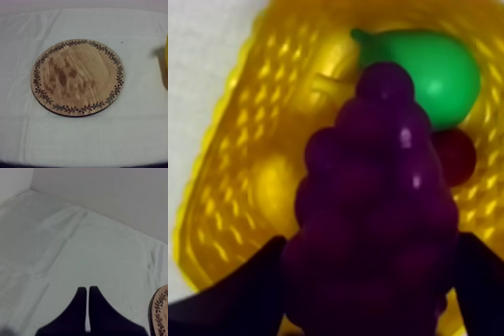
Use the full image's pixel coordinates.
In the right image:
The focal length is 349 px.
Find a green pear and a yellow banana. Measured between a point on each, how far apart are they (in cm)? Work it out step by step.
Green pear: pixel (438, 66), depth ≈ 18.1 cm
Yellow banana: pixel (325, 75), depth ≈ 22.2 cm
Difference in the image plane ≈ 6.8 cm
Depth difference = 22.2 − 18.1 = 4.1 cm
Straight-line distance = √(difference in the image plane² + depth difference²) = √(6.8² + 4.1²) = 7.9 cm
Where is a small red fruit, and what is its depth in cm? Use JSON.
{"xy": [459, 154], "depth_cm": 21.7}
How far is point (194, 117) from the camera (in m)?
0.231
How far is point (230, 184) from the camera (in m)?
0.191
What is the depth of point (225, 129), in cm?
14.8
